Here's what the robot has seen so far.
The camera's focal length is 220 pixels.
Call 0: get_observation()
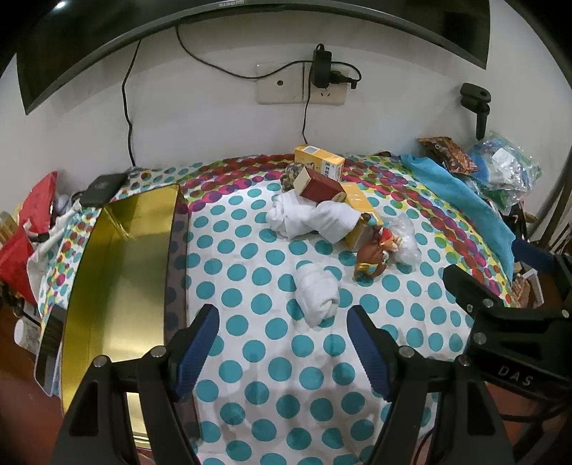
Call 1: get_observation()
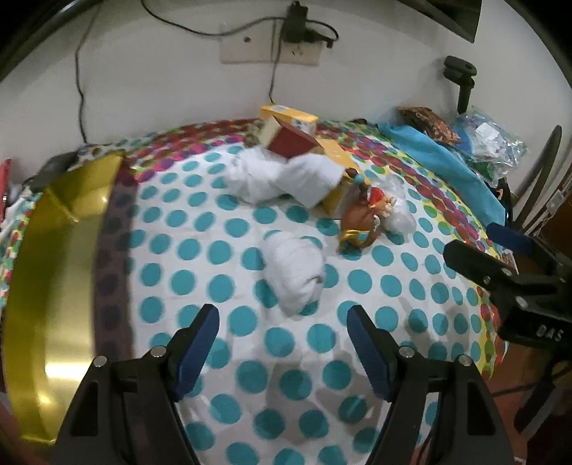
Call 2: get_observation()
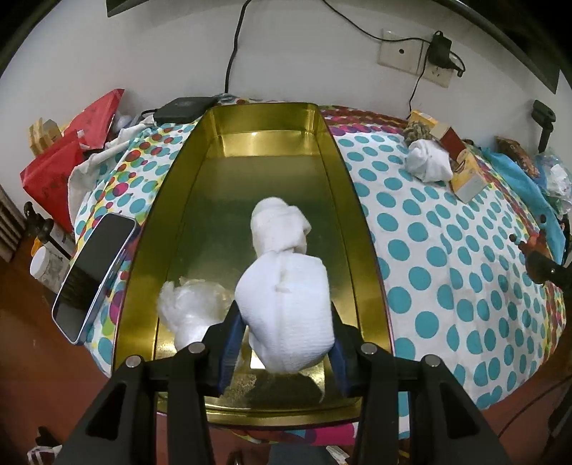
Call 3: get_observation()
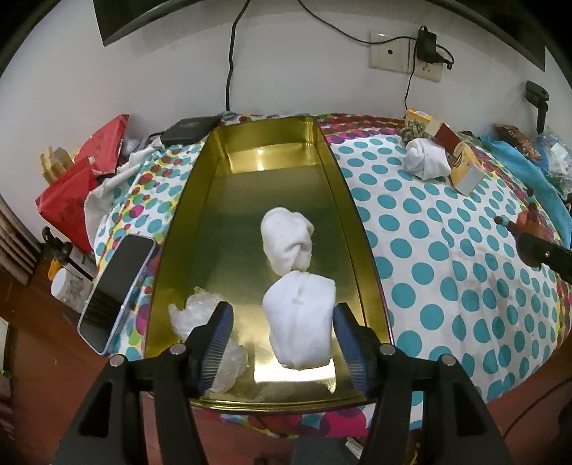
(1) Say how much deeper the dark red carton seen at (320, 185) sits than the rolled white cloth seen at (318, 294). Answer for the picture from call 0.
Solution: Roughly 5.6 cm farther from the camera.
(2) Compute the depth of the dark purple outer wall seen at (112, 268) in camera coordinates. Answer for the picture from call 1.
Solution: 16.3 cm, roughly.
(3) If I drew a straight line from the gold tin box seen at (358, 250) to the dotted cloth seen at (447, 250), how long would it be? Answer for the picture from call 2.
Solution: Just about 13.2 cm.
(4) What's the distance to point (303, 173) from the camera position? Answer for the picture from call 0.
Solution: Roughly 25.8 cm from the viewpoint.
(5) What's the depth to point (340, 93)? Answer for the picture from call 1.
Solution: Close to 35.1 cm.
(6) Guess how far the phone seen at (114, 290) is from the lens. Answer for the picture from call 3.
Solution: The camera is 19.5 cm from the phone seen at (114, 290).
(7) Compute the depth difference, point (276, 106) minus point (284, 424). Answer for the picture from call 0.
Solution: 20.8 cm behind.
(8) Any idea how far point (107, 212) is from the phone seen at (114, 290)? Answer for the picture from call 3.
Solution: My estimate is 24.2 cm.
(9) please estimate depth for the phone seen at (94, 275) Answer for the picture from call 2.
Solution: Close to 16.3 cm.
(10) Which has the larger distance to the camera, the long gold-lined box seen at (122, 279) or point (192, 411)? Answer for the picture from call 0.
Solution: I'd go with the long gold-lined box seen at (122, 279).
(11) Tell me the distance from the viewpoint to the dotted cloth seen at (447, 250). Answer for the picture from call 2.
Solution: The depth is 19.2 cm.
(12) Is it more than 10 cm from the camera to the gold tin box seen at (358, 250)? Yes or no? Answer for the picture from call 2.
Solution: Yes.
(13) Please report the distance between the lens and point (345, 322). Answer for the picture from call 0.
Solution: It's 22.4 cm away.
